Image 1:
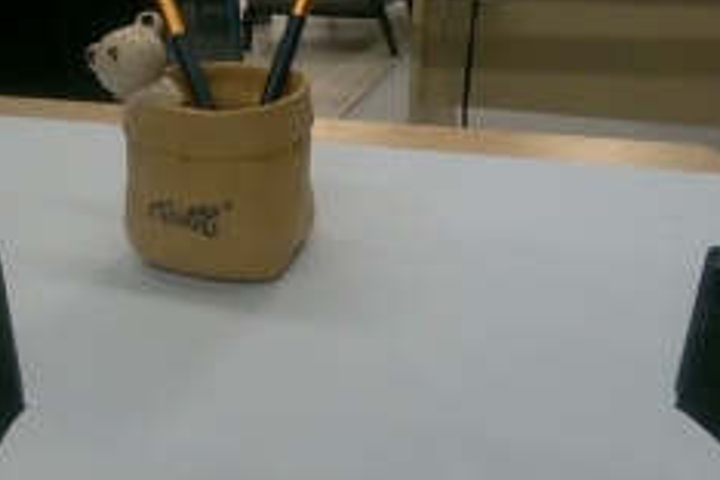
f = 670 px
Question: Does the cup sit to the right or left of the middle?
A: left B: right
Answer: A

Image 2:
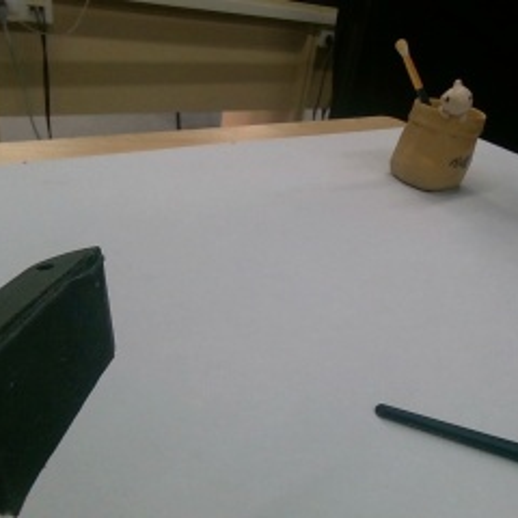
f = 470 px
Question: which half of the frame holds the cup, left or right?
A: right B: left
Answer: A

